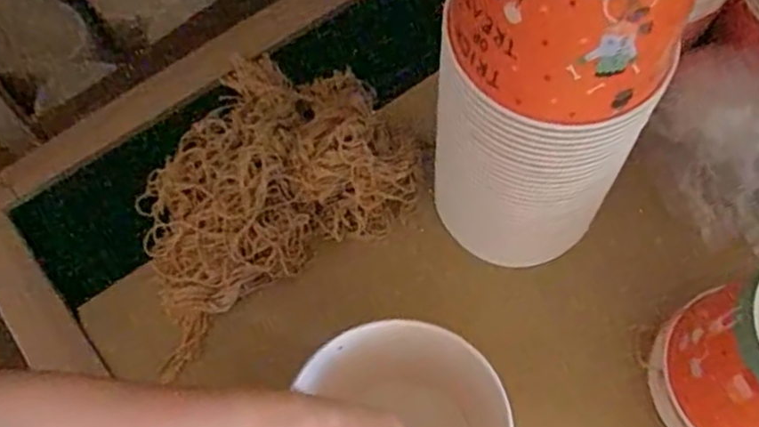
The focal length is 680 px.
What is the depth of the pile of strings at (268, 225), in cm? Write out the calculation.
Opposite edges: (167, 310), (413, 138)
Real span ≈ 29.5 cm
Span in pixels = √((413 - 167)² + (310 - 138)²) = 300 px
Depth = focal length · real span / span in pixels = 680 · 29.5 / 300 = 66.9 cm
